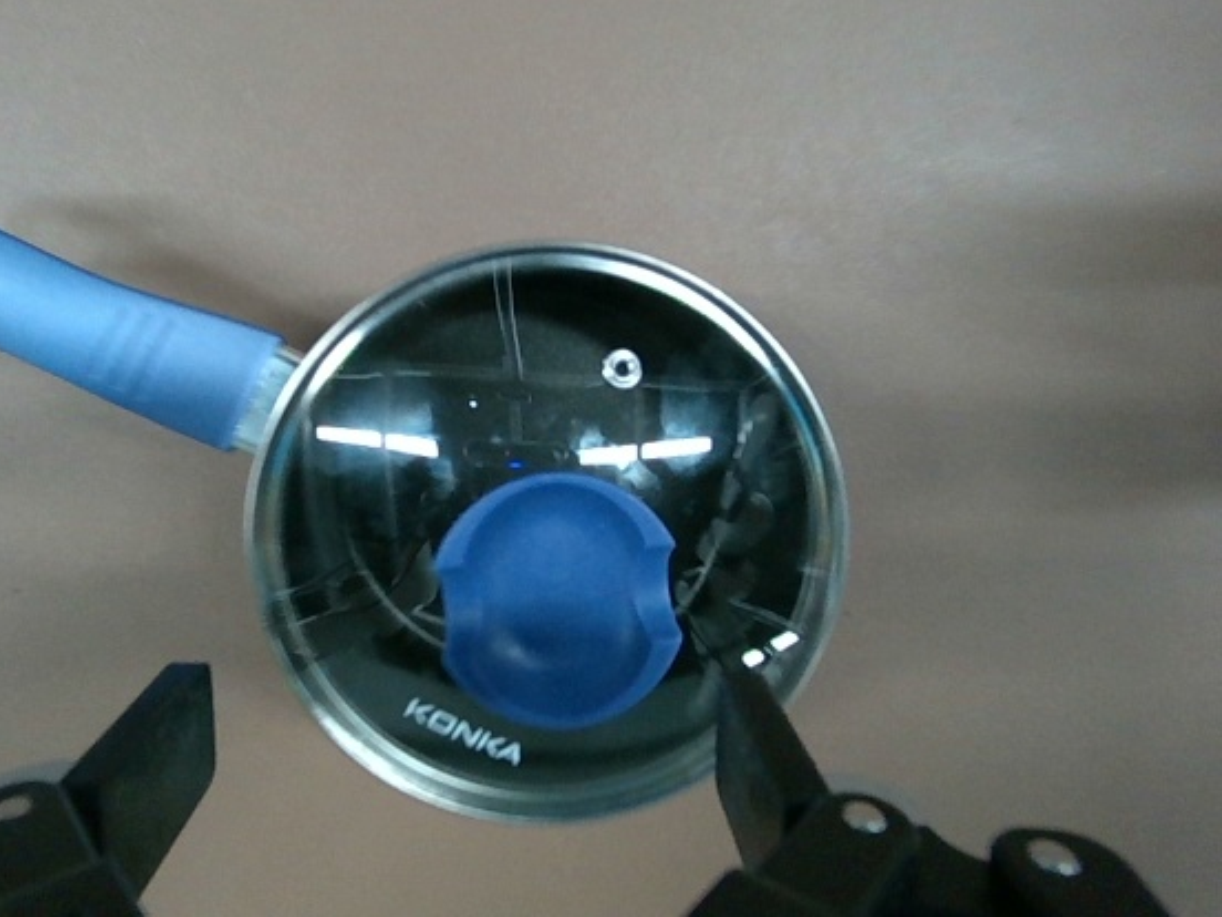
I'm wondering whether the knob is less wide than 20 millimeters. Return a boolean. -> False
Give me the range from the camera to the knob. Use mm. -> 200 millimeters from the camera.
